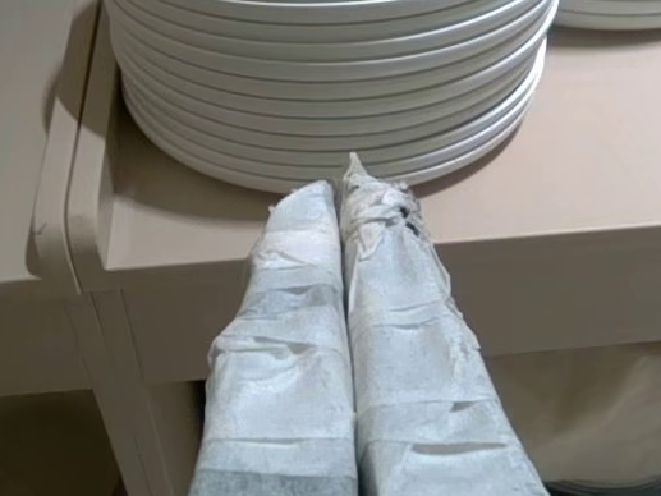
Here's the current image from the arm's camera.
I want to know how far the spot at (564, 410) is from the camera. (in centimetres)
around 65.9 cm
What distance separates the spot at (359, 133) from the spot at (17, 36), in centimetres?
around 28.1 cm
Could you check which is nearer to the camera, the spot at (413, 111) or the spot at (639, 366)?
the spot at (413, 111)
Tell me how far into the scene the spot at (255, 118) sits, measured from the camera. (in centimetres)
around 36.8 cm
